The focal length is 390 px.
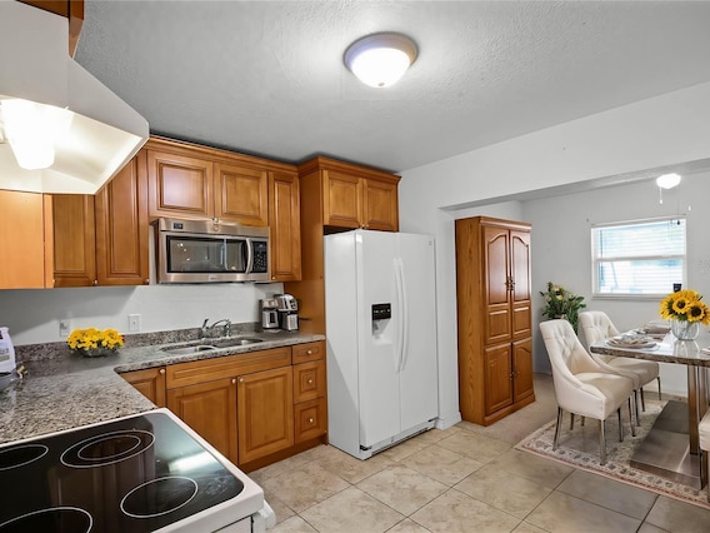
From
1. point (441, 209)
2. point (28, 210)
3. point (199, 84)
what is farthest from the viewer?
point (441, 209)

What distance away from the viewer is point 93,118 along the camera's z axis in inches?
29.7

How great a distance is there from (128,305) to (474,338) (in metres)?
2.90

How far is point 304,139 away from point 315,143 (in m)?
0.12

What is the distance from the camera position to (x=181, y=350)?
8.98 feet

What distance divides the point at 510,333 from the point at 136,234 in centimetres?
343

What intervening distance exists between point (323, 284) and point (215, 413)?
125 centimetres

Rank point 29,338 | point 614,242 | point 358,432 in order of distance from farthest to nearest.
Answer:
point 614,242, point 358,432, point 29,338

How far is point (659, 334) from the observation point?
3428mm

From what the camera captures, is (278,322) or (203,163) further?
(278,322)

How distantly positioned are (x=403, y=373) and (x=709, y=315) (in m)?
2.21

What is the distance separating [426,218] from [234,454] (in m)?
2.49

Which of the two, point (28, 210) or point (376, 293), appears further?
point (376, 293)

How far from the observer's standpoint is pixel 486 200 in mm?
3258

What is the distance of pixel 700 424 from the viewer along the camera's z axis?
7.45ft

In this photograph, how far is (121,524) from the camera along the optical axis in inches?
29.6

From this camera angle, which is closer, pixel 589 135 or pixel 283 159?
pixel 589 135

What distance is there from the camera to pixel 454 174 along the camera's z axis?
11.2ft

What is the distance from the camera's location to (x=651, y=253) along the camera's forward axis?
4545 millimetres

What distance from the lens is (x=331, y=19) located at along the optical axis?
1.55 metres

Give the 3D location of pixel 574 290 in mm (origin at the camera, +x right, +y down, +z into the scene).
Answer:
(2777, 309, 5090)

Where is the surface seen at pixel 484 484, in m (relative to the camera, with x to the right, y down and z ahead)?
(0.84, 1.42, 2.59)

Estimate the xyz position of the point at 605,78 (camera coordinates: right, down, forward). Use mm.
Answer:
(1321, -994, 2124)
